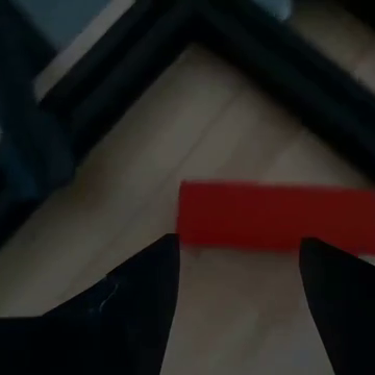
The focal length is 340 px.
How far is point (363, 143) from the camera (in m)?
0.132
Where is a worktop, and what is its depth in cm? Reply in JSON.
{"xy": [219, 104], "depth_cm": 14.6}
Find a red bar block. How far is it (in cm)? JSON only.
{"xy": [279, 217], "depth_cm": 12.6}
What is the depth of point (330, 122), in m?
0.134
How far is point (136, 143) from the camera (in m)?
0.144
